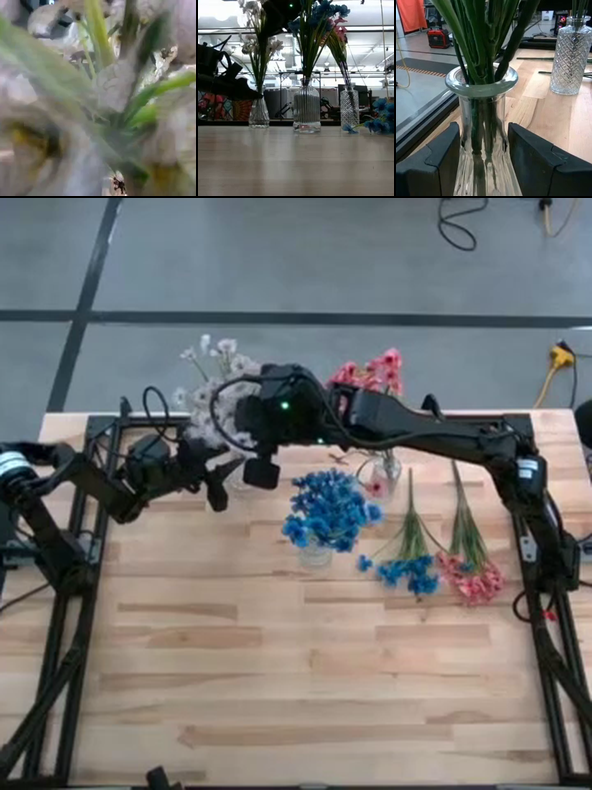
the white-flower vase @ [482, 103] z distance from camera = 8.3 cm.
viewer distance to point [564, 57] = 32.8 cm.
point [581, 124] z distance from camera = 28.2 cm.
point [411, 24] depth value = 489.0 cm.
